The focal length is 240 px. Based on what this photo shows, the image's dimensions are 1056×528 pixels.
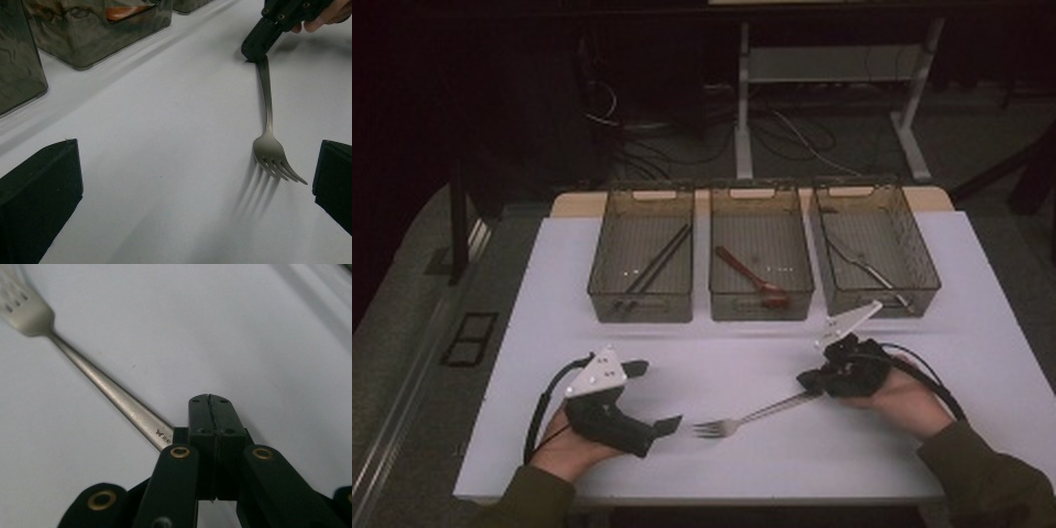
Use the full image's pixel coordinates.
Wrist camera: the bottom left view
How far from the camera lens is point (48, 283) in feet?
0.53

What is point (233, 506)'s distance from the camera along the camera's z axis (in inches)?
3.59

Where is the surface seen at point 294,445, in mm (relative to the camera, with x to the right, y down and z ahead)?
(52, 22, 103)

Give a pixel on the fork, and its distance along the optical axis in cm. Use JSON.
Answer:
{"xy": [99, 388], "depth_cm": 12.6}

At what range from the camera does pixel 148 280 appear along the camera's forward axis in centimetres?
14.9

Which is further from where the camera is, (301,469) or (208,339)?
(208,339)

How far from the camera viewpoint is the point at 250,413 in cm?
11.1

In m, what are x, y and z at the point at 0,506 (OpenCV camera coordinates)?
(-0.081, 0.051, 0.113)

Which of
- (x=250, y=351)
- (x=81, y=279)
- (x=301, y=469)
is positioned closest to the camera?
(x=301, y=469)

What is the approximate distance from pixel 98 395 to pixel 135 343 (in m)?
0.04

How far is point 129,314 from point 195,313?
39mm

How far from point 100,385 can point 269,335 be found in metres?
0.09

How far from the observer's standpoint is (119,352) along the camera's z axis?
5.23 inches

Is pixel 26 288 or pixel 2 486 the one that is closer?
pixel 2 486

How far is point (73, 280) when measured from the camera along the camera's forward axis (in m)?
0.16

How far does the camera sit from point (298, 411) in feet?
0.35

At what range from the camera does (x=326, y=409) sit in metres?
0.11

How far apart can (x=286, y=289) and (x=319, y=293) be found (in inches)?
0.68
